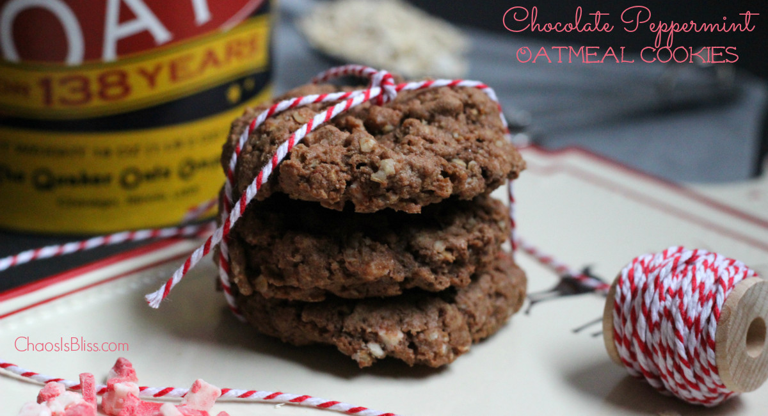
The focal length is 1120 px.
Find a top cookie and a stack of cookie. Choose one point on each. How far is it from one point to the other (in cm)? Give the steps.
Top cookie: at (383, 151), depth ≈ 24.6 cm
Stack of cookie: at (379, 227), depth ≈ 25.8 cm
Difference in the image plane ≈ 1.7 cm
Depth difference = 25.8 - 24.6 = 1.2 cm
Distance = sqrt(difference in the image plane^2 + depth difference^2) = sqrt(1.7^2 + 1.2^2) = 2.1 cm
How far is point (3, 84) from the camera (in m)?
0.32
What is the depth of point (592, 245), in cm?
33.6
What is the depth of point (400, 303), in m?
0.26
